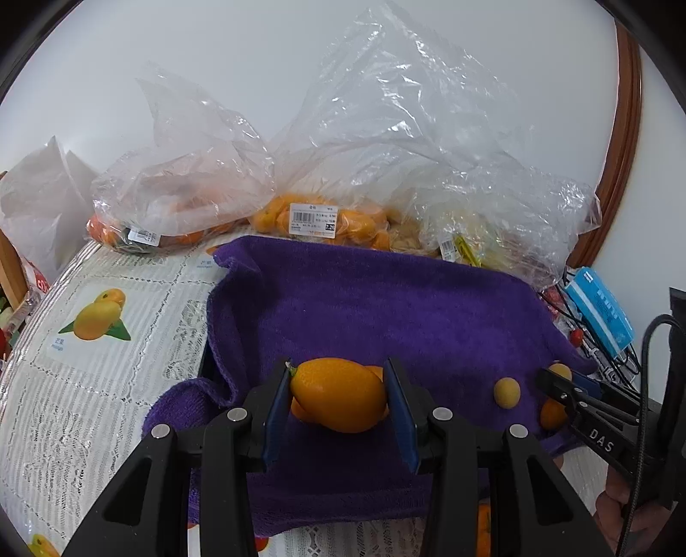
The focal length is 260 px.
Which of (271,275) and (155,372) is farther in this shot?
(271,275)

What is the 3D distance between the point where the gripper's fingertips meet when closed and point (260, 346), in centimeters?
7.3

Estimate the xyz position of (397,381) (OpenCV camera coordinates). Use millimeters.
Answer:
(23, 32, 96)

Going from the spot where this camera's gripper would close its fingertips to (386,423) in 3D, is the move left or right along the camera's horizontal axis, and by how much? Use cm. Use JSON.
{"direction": "right", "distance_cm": 3.0}

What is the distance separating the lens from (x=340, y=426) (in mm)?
101

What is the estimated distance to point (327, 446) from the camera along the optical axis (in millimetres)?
134

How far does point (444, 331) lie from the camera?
228 mm

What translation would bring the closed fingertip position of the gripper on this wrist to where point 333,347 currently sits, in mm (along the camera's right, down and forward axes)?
(-4, 2, 62)

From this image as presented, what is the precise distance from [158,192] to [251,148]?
112 millimetres

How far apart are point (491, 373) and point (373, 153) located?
227 millimetres

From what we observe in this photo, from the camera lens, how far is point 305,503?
0.084 metres

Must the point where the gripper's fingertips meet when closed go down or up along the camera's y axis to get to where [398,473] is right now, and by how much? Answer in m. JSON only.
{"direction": "down", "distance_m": 0.068}

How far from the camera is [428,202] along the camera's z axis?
25.7 cm

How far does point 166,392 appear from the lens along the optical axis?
0.332 ft

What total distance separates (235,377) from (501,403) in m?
0.191

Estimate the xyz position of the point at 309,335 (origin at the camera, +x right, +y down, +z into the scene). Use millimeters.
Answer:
(-22, 29, 196)

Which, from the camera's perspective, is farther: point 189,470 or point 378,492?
point 378,492

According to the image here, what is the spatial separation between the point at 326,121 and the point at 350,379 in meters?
0.160

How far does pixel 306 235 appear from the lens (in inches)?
11.49

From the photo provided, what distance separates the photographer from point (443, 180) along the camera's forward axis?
239 mm

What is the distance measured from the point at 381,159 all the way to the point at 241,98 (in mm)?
238

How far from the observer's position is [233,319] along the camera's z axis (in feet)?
0.525

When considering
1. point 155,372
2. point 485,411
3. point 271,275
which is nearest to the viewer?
point 155,372

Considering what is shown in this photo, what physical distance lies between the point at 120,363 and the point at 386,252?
24.9cm

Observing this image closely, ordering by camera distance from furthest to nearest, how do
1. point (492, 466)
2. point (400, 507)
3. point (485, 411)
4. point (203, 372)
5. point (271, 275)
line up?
point (271, 275) → point (485, 411) → point (203, 372) → point (400, 507) → point (492, 466)

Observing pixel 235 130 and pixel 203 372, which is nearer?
pixel 203 372

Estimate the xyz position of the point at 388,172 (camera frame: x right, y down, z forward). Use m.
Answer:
(0.050, -0.128, 0.244)
